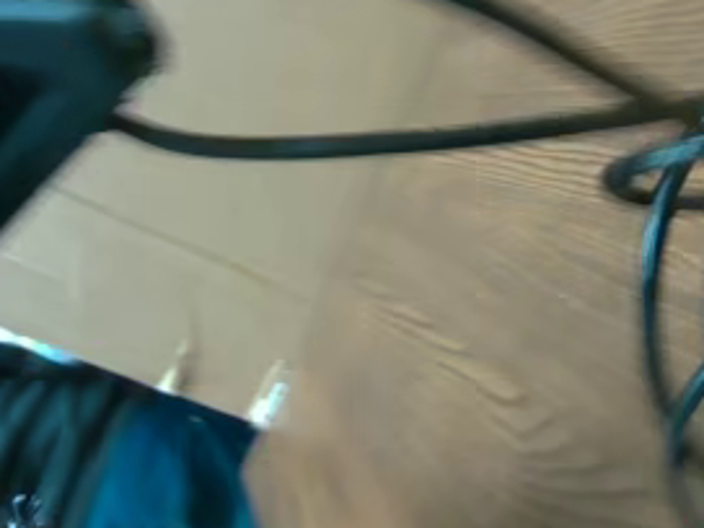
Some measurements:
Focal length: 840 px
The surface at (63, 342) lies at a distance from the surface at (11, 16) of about 0.801 m.
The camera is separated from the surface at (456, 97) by 0.812 m.
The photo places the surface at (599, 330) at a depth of 0.455 m.
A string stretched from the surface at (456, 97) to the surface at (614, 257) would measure 0.381 m.
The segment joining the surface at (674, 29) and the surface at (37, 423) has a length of 0.717 m.
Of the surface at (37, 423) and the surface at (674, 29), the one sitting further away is the surface at (37, 423).
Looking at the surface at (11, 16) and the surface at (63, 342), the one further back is the surface at (63, 342).
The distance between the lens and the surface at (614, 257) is 0.469 m.
